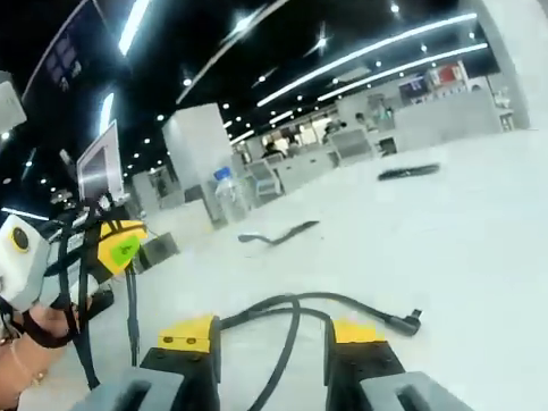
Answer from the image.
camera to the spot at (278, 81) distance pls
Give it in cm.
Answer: 475.6 cm or so.
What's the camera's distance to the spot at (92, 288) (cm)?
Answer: 15.5 cm, roughly.
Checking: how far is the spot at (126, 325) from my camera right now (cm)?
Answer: Approximately 25.1 cm.
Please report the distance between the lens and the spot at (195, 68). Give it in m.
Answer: That's 3.283 m.
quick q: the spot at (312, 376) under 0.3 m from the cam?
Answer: yes
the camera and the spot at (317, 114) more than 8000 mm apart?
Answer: no
